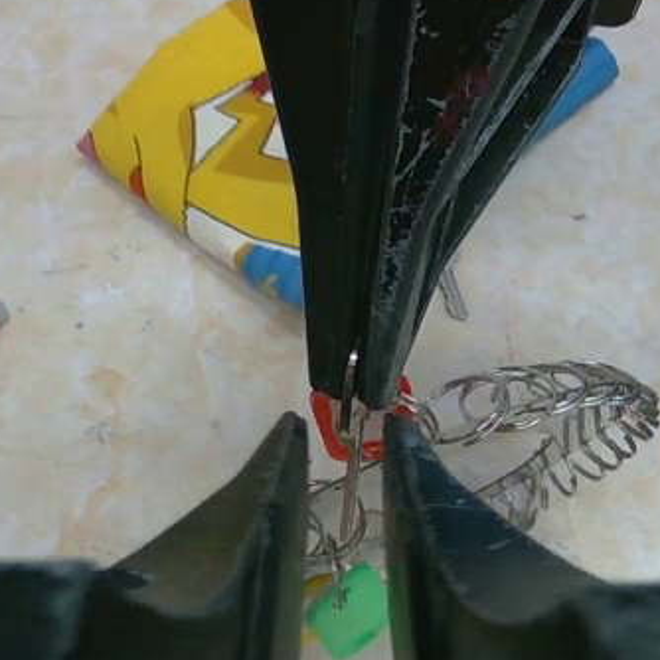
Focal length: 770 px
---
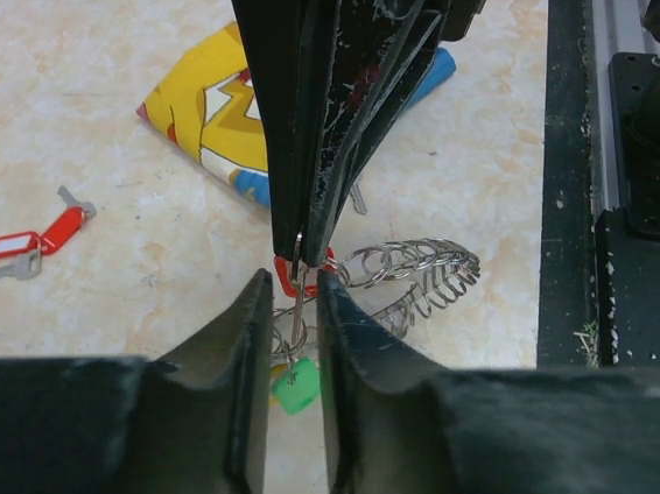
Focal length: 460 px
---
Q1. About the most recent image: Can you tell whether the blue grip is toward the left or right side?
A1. right

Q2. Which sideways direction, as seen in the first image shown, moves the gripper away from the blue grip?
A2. left

